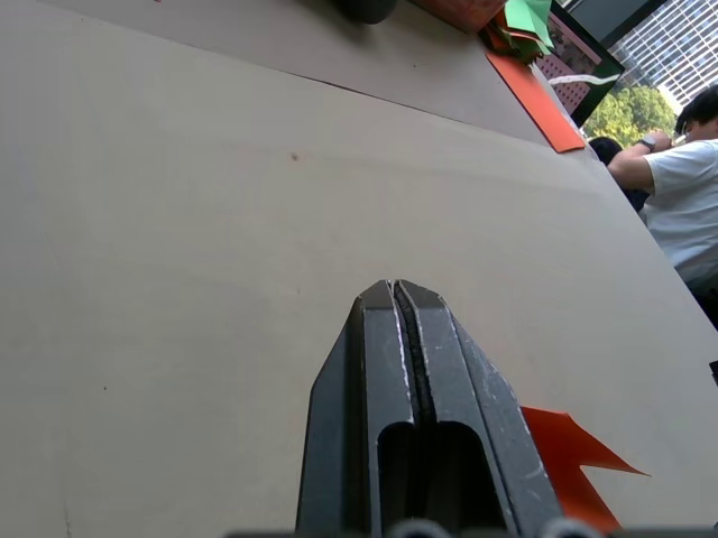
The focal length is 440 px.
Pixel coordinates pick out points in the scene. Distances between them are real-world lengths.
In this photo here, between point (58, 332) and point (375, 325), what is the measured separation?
10.2cm

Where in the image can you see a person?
(683, 191)

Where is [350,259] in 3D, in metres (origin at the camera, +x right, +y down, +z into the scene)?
(-0.003, -0.004, 0.200)

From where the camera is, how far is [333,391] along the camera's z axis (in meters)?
0.07

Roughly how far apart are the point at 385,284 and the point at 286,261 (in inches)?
3.68

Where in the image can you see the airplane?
(572, 466)

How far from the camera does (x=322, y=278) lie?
0.18 metres

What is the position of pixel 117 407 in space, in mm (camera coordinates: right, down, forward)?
(-68, 39, 123)

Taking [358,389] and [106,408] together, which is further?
[106,408]

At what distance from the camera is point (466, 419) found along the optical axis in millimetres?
61

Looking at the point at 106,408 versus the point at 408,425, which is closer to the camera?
the point at 408,425

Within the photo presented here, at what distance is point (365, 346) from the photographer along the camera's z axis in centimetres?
7.0

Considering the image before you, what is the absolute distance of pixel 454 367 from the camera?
6.8cm

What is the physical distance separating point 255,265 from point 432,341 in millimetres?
113

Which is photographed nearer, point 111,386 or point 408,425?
point 408,425

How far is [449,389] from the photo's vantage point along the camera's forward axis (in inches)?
2.53

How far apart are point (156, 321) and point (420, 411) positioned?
0.352 ft

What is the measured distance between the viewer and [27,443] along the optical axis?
10.8cm

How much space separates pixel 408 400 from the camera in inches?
2.45
